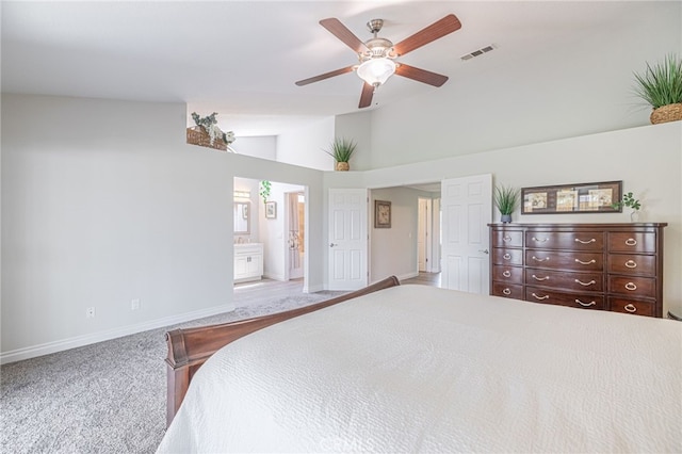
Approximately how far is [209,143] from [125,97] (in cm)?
102

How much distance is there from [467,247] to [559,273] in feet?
4.22

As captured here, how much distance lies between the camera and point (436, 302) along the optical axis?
71.1 inches

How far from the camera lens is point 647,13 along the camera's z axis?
3156 millimetres

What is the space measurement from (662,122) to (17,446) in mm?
5503

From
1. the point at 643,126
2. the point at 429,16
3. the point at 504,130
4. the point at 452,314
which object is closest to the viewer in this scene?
the point at 452,314

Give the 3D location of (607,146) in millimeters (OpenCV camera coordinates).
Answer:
(2852, -860, 3229)

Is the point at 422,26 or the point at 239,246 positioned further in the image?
the point at 239,246

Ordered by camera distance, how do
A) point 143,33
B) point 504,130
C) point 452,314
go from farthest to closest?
point 504,130, point 143,33, point 452,314

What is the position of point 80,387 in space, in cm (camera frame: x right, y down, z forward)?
(-197, 121, 228)

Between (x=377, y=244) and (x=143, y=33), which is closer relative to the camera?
(x=143, y=33)

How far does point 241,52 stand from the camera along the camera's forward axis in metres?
2.69

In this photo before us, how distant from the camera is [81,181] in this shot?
3125mm

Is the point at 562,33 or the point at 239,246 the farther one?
the point at 239,246

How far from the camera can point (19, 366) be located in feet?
8.73

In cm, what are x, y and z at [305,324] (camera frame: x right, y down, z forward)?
(-16, 45, 139)

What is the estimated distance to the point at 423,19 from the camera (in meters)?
2.65

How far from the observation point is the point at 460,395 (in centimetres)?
81

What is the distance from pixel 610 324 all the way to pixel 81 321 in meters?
4.34

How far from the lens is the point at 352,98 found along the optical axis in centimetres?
443

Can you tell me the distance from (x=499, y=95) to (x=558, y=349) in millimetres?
4094

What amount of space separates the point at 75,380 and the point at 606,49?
20.2ft

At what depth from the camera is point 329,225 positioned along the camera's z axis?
18.3ft
